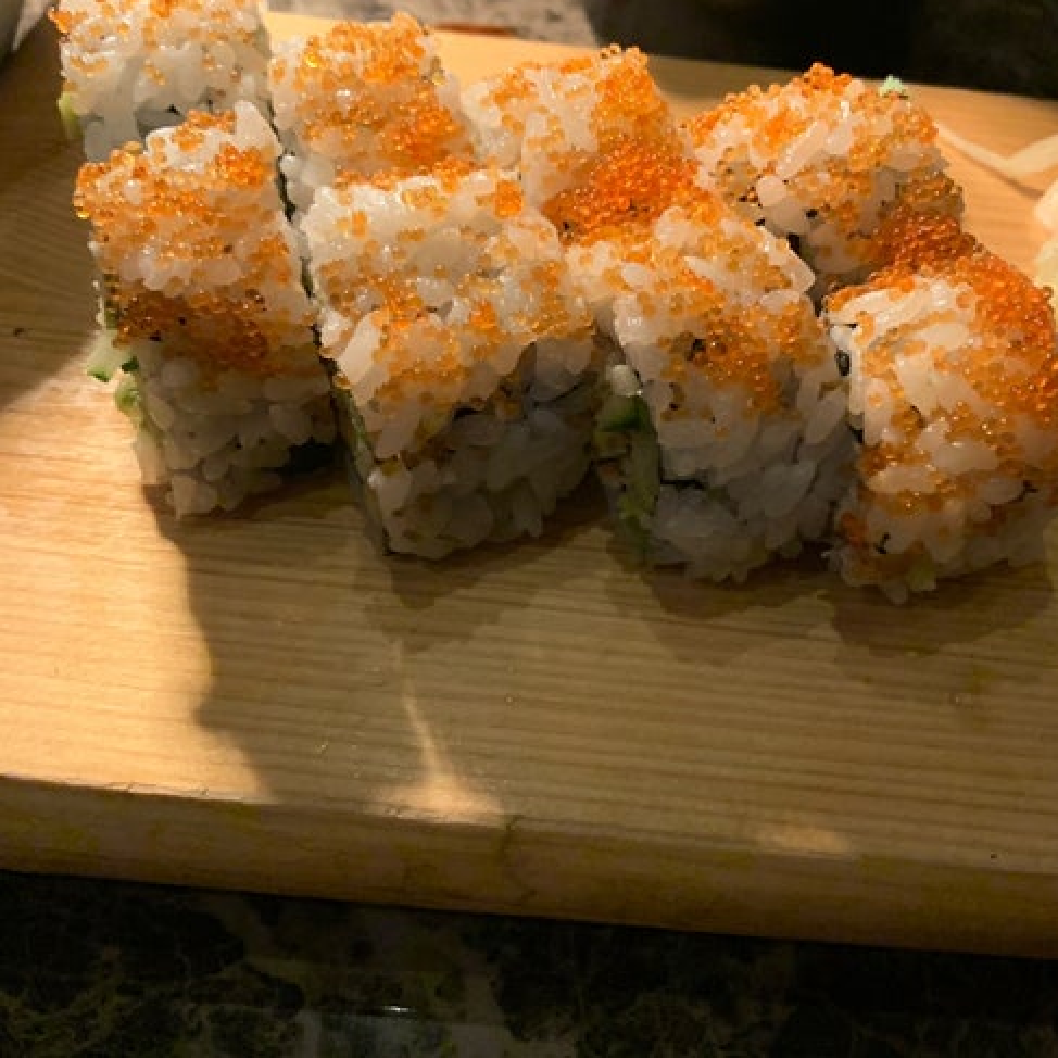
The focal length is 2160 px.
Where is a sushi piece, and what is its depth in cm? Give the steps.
Position in the image: (704, 372)
Edge pixels: (635, 142), (761, 563)
Span in pixels = √((761 − 635)² + (563 − 142)²) = 439 px
Physical span ≈ 5.0 cm
Distance from the camera = focal length × physical span ÷ span in pixels = 2160 × 5.0 ÷ 439 = 24.6 cm
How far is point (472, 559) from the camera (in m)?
0.253
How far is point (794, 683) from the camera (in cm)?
24.5
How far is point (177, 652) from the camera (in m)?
0.240
